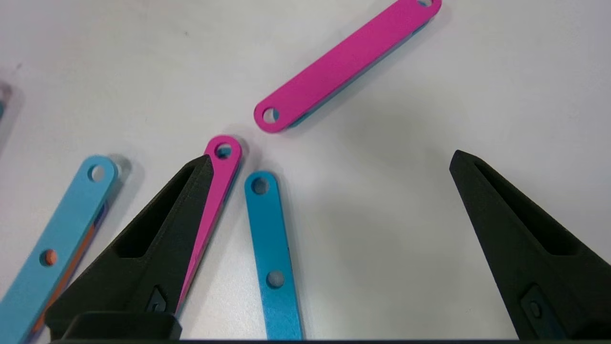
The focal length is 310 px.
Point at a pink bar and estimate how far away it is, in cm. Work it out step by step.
Location: (336, 68)
Edges: (337, 45), (358, 74)
Apparent size = √((358 − 337)² + (74 − 45)²) = 36 px
Real size ≈ 2.1 cm
Depth = focal length × real size / apparent size = 310 × 2.1 / 36 = 18.1 cm
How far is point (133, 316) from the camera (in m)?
0.06
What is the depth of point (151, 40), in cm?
19.2
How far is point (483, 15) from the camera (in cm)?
19.1
